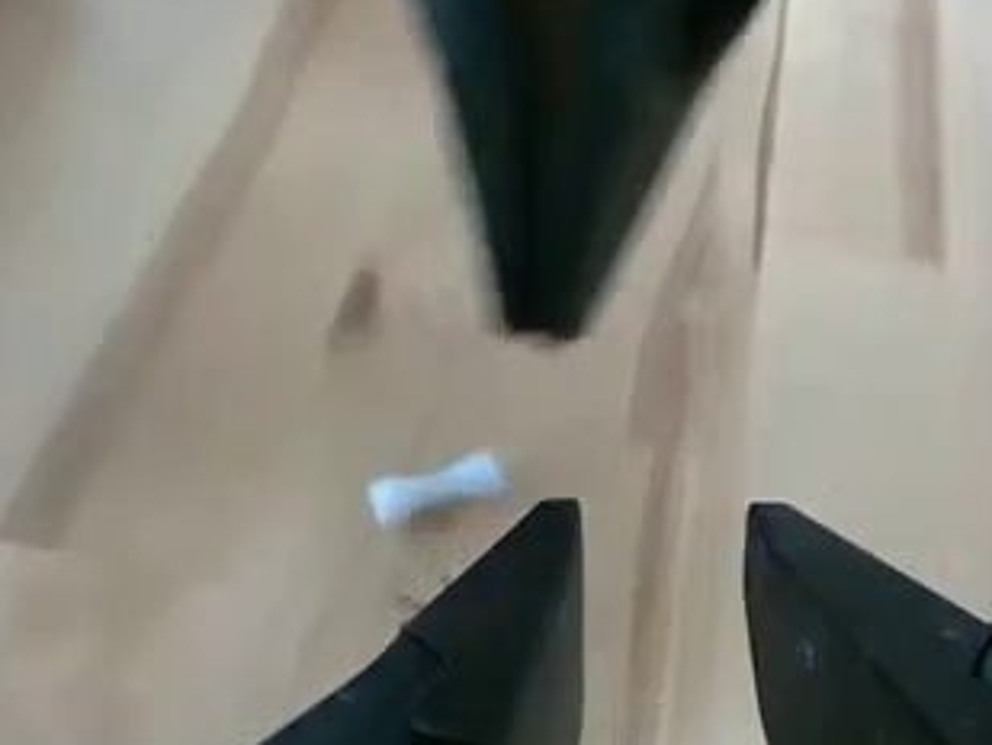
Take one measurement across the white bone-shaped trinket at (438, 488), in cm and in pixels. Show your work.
Physical span ≈ 2.7 cm
Edges: (367, 507), (504, 471)
Span in pixels = √((504 − 367)² + (507 − 471)²) = 142 px
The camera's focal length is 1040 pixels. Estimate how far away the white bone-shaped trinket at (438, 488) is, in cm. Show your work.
Distance from the camera = focal length × physical span / span in pixels = 1040 × 2.7 / 142 = 19.8 cm
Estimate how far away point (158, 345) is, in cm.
21.2
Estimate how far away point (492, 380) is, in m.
0.214
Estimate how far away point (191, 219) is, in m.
0.232
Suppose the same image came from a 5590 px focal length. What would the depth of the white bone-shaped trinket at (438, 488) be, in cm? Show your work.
Distance from the camera = focal length × physical span / span in pixels = 5590 × 2.7 / 142 = 106.3 cm
